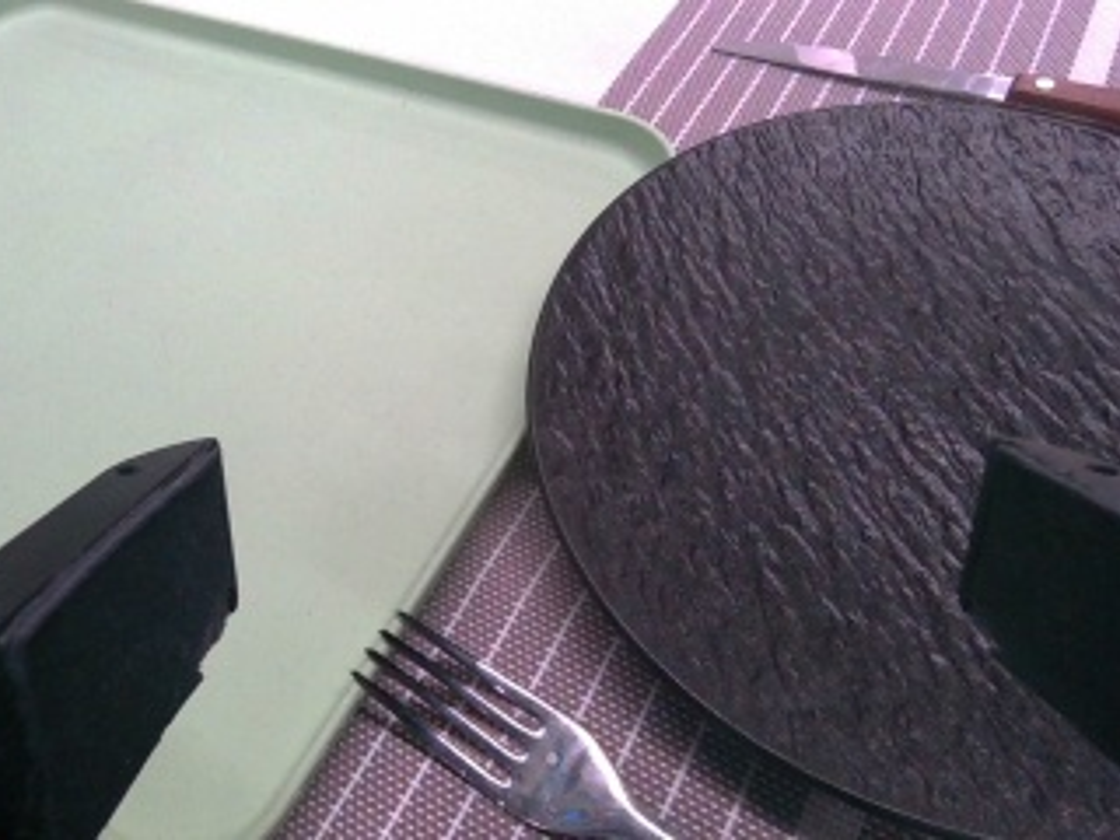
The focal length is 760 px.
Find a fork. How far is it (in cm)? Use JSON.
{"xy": [547, 778], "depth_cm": 16.8}
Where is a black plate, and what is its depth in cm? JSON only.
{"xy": [887, 285], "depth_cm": 21.5}
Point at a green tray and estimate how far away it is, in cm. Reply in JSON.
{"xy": [166, 229], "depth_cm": 28.2}
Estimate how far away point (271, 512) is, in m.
0.213
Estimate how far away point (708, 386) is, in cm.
20.1
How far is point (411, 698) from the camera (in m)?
0.182
